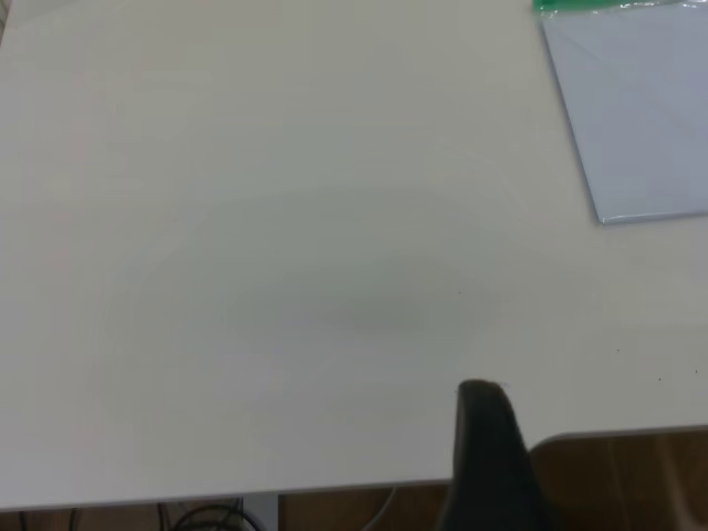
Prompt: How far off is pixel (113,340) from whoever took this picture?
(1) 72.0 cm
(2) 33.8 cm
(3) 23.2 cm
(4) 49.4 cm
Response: 4

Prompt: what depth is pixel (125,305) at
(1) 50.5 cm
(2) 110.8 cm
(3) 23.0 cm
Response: 1

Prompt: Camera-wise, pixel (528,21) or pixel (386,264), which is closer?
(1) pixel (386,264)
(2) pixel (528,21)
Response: 1

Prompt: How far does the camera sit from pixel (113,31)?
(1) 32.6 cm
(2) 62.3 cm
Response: 2

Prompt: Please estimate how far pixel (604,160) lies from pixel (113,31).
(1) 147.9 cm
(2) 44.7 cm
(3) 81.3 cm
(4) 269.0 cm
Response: 2

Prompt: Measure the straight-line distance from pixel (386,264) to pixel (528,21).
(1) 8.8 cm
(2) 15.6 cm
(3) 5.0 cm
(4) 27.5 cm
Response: 4

